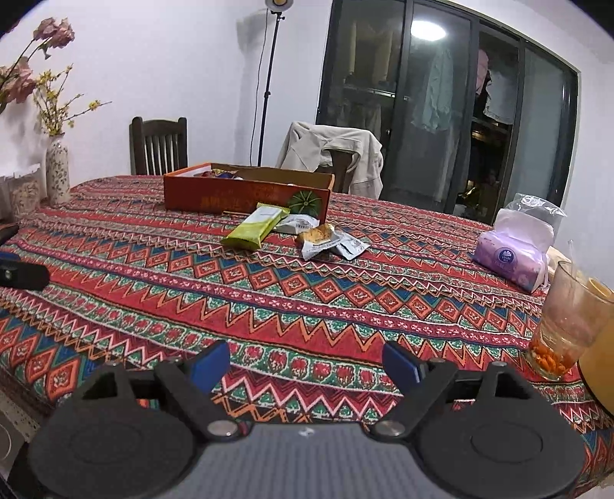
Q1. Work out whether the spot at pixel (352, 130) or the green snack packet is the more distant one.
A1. The spot at pixel (352, 130).

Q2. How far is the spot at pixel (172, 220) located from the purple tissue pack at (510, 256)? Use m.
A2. Around 0.595 m.

